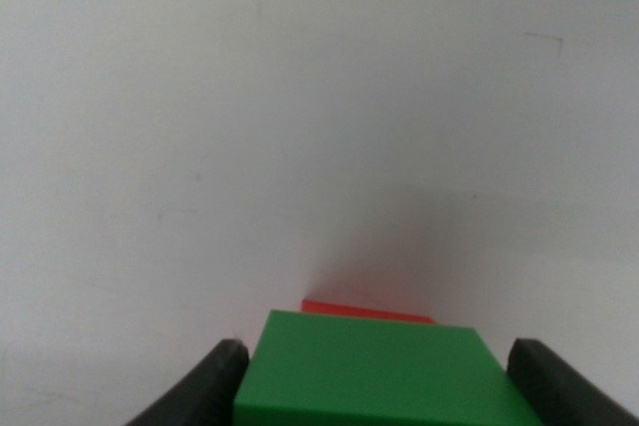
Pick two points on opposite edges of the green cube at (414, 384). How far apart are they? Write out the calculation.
Physical size ≈ 5.2 cm
Opposite edges: (242, 384), (512, 384)
Size in pixels = 512 - 242 = 270 px
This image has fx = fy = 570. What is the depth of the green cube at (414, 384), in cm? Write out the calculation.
Distance from the camera = focal length × physical size / size in pixels = 570 × 5.2 / 270 = 11.0 cm
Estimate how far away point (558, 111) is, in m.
0.223
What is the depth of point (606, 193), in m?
0.223
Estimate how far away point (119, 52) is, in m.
0.211
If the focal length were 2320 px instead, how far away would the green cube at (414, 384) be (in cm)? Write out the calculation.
Distance from the camera = focal length × physical size / size in pixels = 2320 × 5.2 / 270 = 44.7 cm
